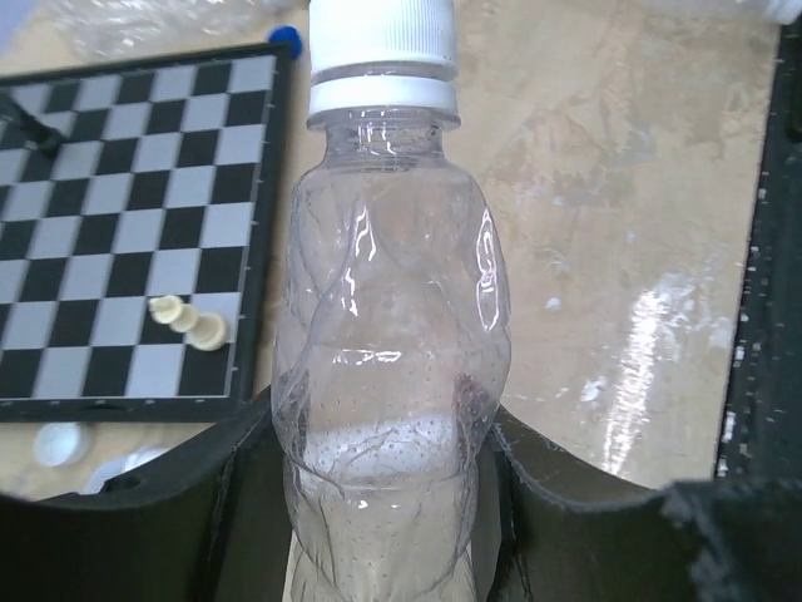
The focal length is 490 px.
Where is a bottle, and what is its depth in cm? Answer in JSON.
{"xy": [391, 360], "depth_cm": 8.7}
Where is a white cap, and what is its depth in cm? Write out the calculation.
Position in the image: (63, 444)
Edges: (34, 445), (90, 445)
Size in pixels = 90 - 34 = 56 px
Physical size ≈ 3.5 cm
Depth = focal length * physical size / size in pixels = 490 * 3.5 / 56 = 30.6 cm
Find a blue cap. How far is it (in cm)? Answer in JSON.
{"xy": [282, 34], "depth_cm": 42.0}
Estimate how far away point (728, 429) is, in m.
0.27
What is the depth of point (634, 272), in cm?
31.6
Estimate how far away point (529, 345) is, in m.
0.31
